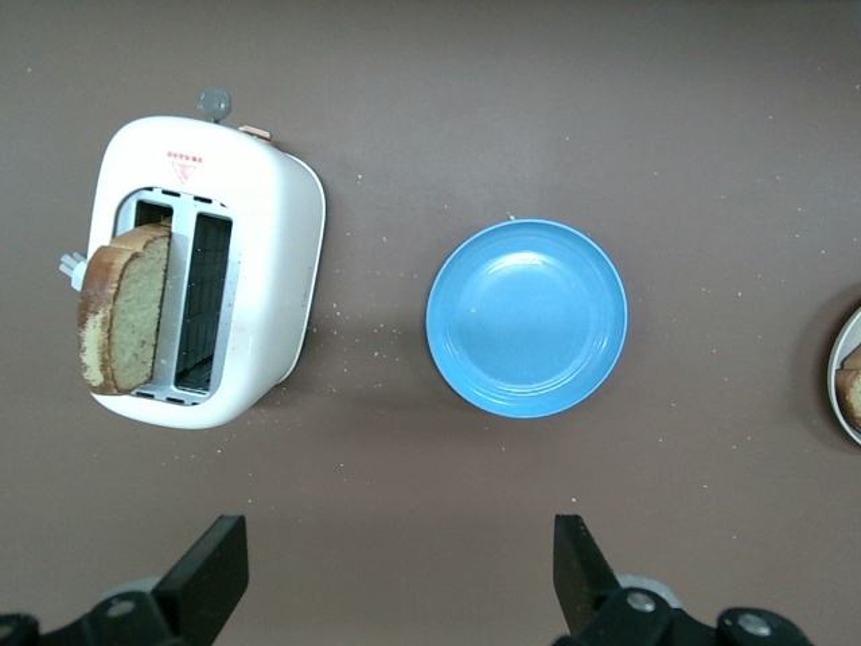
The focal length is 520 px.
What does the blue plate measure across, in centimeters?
19.9
